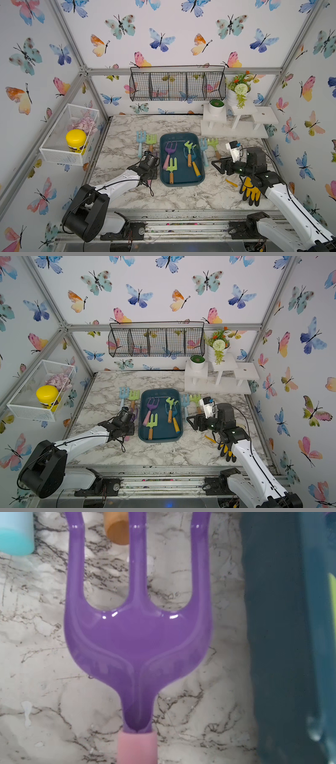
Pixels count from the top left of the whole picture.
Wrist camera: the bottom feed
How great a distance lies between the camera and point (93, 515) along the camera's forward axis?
0.143m

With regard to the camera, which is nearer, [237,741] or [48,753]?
[48,753]

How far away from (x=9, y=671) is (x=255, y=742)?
16.7 centimetres

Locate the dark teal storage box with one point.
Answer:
(279,631)

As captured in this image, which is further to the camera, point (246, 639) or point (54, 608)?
point (246, 639)

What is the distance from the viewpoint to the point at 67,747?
0.116 metres

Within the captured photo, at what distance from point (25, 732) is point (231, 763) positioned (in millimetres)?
134

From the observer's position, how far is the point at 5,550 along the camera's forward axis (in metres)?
0.117

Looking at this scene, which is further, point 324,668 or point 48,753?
point 48,753

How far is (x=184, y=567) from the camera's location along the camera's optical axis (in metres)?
0.149

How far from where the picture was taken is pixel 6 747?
4.27 inches

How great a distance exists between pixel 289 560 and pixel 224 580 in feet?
0.217

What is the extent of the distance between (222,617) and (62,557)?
4.57 inches

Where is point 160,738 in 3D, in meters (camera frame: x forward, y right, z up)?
(0.128, -0.005, -0.062)

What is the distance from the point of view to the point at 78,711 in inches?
4.74

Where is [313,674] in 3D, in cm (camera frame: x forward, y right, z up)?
(7.4, 4.6, -1.2)

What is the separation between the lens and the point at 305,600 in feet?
0.255

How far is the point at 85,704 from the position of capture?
0.400ft

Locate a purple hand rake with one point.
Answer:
(138, 644)
